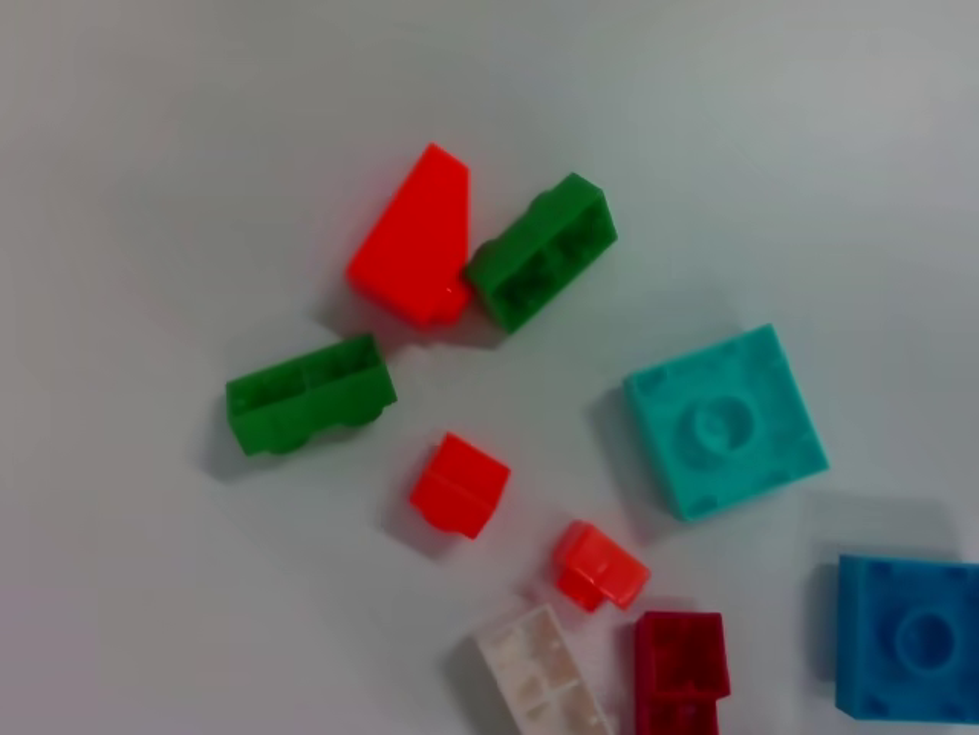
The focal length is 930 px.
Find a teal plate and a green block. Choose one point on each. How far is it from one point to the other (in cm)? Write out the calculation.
Teal plate: at (722, 421), depth ≈ 19.0 cm
Green block: at (539, 250), depth ≈ 18.3 cm
Offset across the image ≈ 5.1 cm
Depth offset = 19.0 − 18.3 = 0.7 cm
Distance = √(offset across the image² + depth offset²) = √(5.1² + 0.7²) = 5.1 cm
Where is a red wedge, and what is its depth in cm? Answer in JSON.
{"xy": [415, 236], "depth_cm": 18.3}
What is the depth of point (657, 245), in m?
0.201
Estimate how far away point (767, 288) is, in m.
0.202
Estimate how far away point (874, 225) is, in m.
0.204
